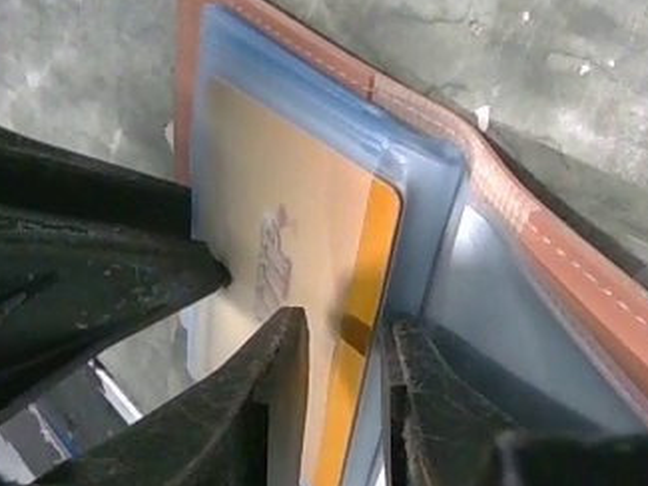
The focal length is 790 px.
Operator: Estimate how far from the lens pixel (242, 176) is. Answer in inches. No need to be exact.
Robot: 7 inches
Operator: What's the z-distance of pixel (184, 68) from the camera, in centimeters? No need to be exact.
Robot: 19 centimeters
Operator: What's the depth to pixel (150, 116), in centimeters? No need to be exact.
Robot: 21 centimeters
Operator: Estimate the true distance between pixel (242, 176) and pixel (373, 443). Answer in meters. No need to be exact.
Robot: 0.06 meters
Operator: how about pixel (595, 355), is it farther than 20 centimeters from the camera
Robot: no
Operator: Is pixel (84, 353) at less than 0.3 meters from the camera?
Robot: yes
